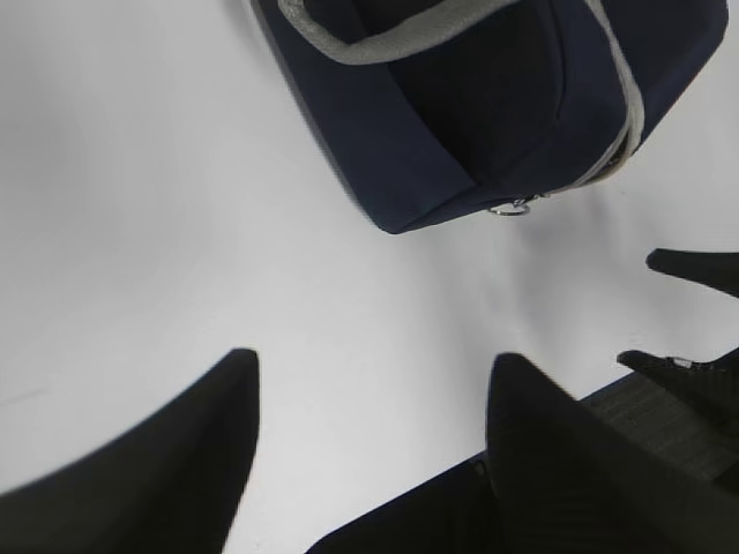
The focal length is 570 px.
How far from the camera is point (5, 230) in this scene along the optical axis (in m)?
0.34

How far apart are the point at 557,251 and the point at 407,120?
0.690ft

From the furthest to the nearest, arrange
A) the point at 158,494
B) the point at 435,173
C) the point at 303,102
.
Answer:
the point at 303,102 > the point at 435,173 > the point at 158,494

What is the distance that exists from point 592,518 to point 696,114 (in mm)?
499

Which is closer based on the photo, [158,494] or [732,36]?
[158,494]

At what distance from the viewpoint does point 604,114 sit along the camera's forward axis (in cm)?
21.8

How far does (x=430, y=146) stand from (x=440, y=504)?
0.26 meters

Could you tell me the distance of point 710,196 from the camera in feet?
1.56

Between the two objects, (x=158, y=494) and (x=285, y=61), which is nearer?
(x=158, y=494)

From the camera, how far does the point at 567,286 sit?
43.8cm

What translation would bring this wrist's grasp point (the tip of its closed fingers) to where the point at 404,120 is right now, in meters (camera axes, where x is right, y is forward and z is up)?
(0.015, 0.162, 0.100)

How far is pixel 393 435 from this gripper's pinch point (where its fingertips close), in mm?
291

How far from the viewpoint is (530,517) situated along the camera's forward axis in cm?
9.6

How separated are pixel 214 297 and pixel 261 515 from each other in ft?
0.47

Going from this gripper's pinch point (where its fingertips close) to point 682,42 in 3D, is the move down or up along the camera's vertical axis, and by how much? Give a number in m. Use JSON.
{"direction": "up", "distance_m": 0.123}

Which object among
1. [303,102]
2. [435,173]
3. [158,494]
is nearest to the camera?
[158,494]

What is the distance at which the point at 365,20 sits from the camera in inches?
10.87

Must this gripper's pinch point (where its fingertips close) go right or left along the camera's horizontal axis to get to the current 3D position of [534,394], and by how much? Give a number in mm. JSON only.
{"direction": "right", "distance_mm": 26}

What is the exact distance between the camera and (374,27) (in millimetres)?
275

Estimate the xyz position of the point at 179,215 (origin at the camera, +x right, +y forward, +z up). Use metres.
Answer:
(-0.124, 0.371, 0.028)

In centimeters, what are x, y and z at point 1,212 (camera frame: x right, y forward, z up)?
(-22.2, 34.5, 2.7)

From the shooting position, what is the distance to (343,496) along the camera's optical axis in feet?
1.26

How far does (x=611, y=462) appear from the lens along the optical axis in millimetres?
77

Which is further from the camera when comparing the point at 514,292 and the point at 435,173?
the point at 514,292

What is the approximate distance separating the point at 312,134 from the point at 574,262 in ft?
0.73

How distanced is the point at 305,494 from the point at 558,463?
1.075 feet

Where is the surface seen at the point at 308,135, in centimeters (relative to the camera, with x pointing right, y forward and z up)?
(-4.2, 39.6, 8.5)
